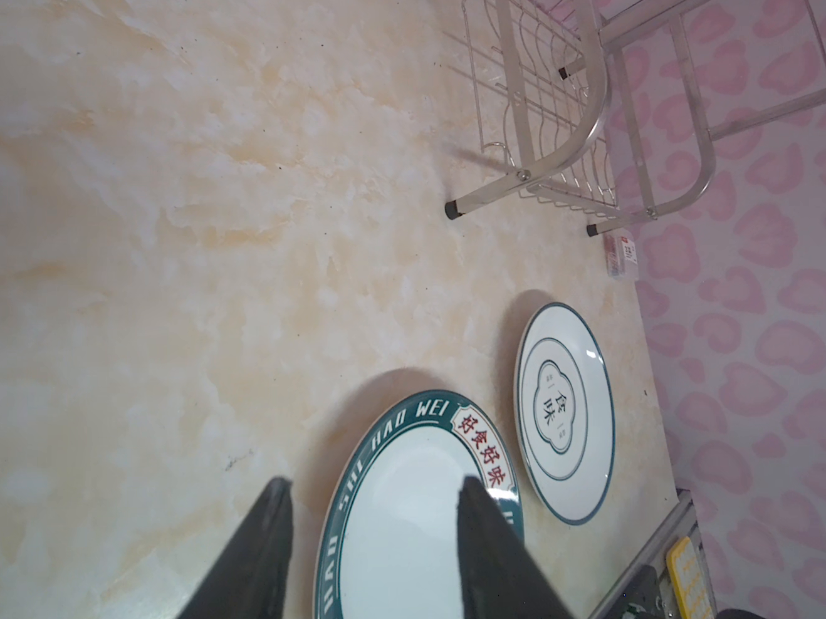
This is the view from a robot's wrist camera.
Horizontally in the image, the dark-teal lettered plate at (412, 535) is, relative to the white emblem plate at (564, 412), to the left.
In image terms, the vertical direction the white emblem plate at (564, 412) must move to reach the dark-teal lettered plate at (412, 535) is down.
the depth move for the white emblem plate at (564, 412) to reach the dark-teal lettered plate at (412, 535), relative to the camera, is closer
